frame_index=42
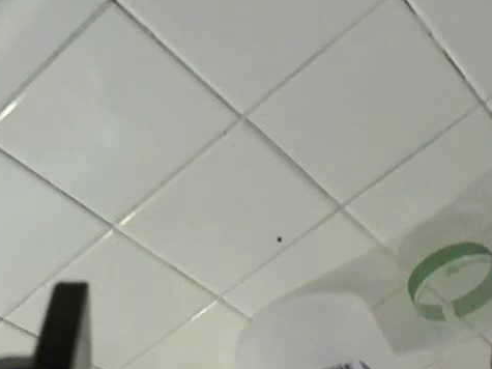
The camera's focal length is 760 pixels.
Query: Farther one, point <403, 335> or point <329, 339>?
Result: point <403, 335>
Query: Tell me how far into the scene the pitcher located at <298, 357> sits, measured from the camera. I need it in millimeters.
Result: 529
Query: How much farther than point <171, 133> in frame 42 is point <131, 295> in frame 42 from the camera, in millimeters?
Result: 76
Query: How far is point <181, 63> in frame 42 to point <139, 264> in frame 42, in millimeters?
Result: 154
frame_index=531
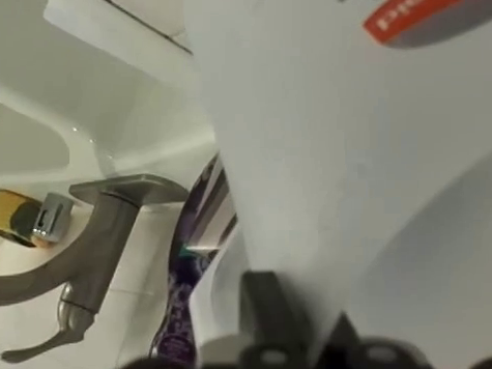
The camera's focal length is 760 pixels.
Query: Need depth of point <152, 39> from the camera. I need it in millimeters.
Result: 497
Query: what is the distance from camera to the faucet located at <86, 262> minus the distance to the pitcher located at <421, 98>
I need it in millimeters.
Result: 715
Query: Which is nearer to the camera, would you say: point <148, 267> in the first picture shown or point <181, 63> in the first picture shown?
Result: point <181, 63> in the first picture shown
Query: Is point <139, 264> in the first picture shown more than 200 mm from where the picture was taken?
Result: Yes
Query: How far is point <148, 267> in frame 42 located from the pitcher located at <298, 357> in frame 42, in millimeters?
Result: 122
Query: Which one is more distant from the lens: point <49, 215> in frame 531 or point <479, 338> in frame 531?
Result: point <49, 215> in frame 531
